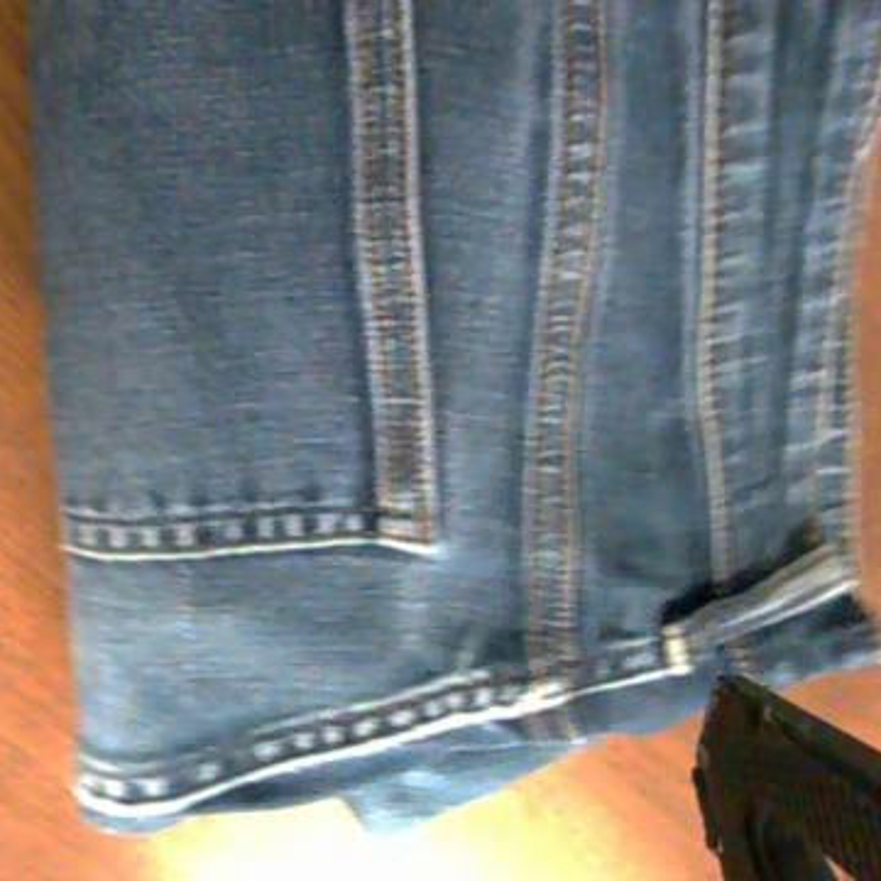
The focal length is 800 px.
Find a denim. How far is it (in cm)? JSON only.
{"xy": [449, 233], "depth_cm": 19.0}
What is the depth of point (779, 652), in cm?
21.1
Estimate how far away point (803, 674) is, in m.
0.21
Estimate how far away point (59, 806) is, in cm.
23.1
